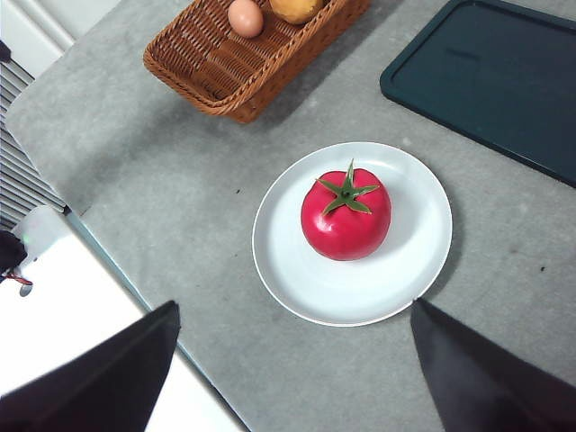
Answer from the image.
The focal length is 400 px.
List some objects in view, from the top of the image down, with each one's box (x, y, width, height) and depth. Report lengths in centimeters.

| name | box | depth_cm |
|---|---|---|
| brown wicker basket | [143, 0, 227, 122] | 56.0 |
| dark green tray | [380, 0, 196, 187] | 40.6 |
| white plate | [252, 142, 200, 185] | 37.2 |
| red tomato | [301, 164, 91, 96] | 32.7 |

